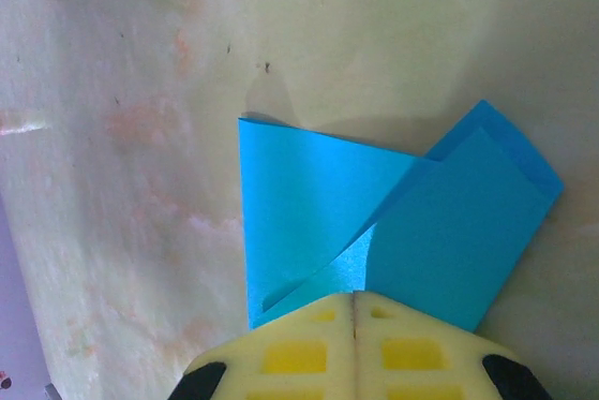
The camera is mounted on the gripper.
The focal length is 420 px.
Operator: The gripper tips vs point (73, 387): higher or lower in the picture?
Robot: higher
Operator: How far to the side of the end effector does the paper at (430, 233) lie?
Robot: right 1.4 centimeters
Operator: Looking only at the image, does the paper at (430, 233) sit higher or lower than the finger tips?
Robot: higher
